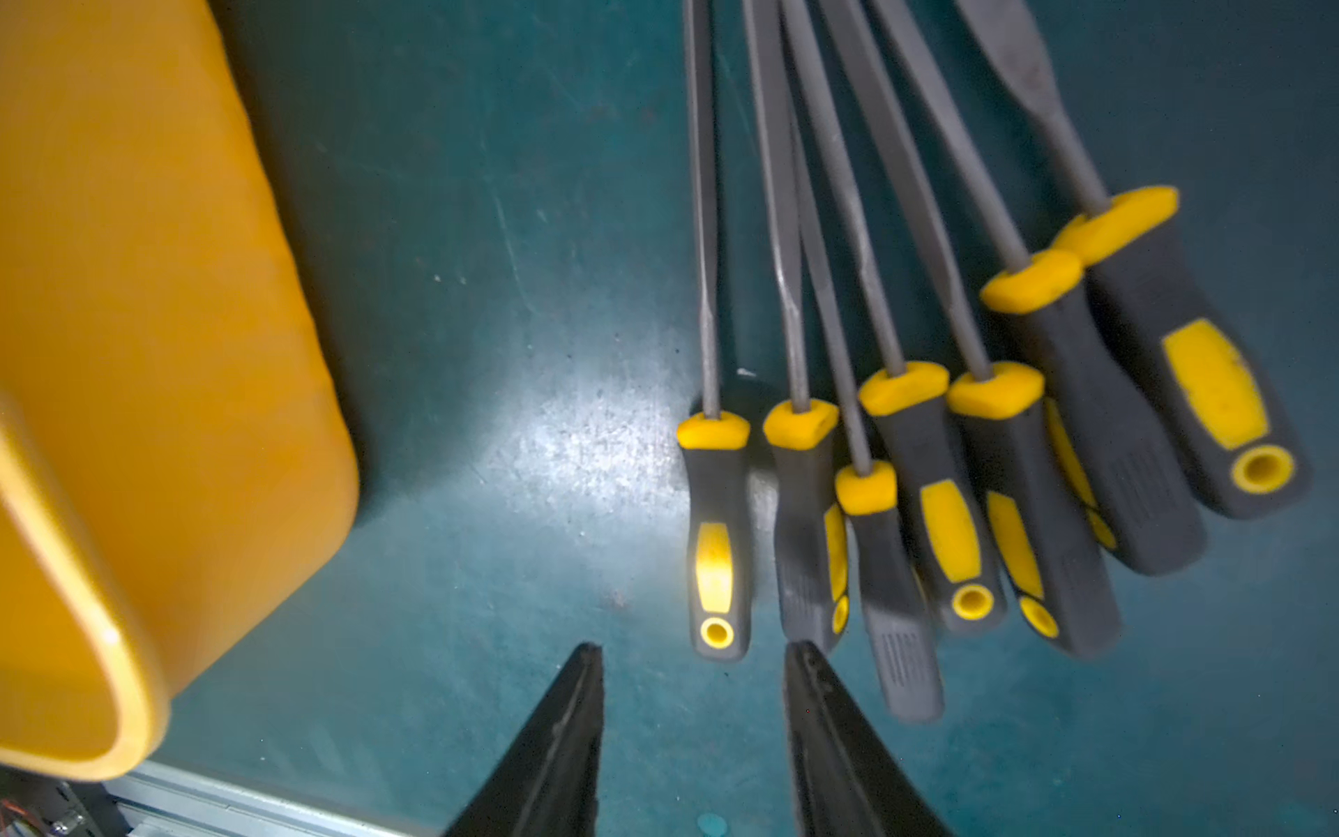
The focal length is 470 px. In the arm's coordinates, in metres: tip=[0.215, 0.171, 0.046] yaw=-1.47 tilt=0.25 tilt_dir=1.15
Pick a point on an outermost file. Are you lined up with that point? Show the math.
Outermost file: at (712, 537)
Spot straight below the gripper: (693, 602)
Offset right in the image ≈ 0.004 m
Offset up in the image ≈ 0.017 m
Image right, in the arm's axes = (cos(yaw), sin(yaw)) = (cos(-1.47), sin(-1.47)) = (0.101, -0.995)
Image up, in the arm's axes = (-sin(yaw), cos(yaw)) = (0.995, 0.101)
Move = offset right · image right + offset up · image up = 0.004 · (0.101, -0.995) + 0.017 · (0.995, 0.101) = (0.017, -0.002) m
Goal = tip + move = (0.215, 0.171) + (0.017, -0.002) = (0.232, 0.169) m
Distance to move = √(0.017² + (-0.002)²) = 0.017 m
Lined up (within 0.02 m)? 0.017 < 0.02, so yes
